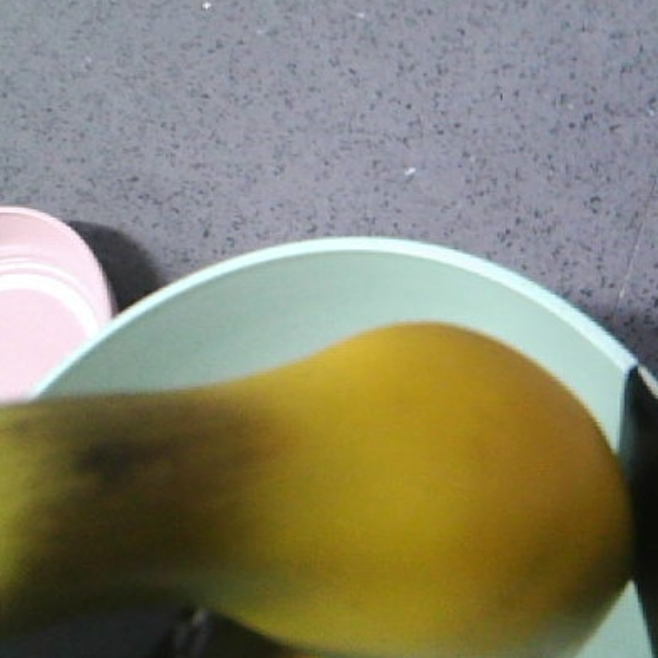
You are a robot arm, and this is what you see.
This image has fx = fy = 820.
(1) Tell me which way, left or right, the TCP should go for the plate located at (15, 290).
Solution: left
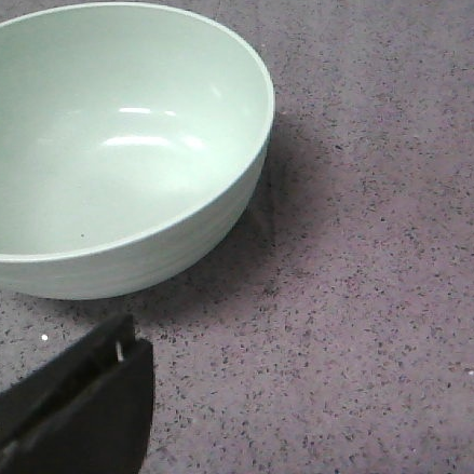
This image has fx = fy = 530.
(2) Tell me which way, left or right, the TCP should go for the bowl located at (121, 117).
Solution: left
